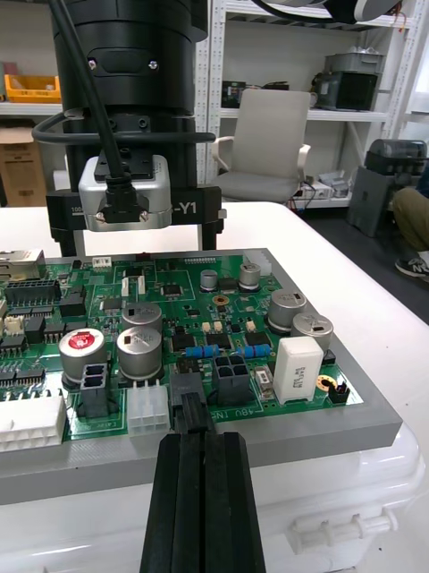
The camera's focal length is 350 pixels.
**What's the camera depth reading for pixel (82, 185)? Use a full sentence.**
Judging by eye, pixel (82, 185) is 0.149 m from the camera.

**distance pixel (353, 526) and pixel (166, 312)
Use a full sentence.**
Going straight from pixel (353, 526) to pixel (166, 312) covers 0.128 m.

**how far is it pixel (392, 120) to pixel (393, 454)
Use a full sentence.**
A string stretched from pixel (392, 120) to pixel (393, 454) would measure 3.281 m.

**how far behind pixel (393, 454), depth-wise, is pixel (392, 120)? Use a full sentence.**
With pixel (393, 454) set to zero depth, pixel (392, 120) sits at 2.630 m.

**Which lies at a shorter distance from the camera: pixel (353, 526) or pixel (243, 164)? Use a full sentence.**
Of pixel (243, 164) and pixel (353, 526), the one nearer the lens is pixel (353, 526).

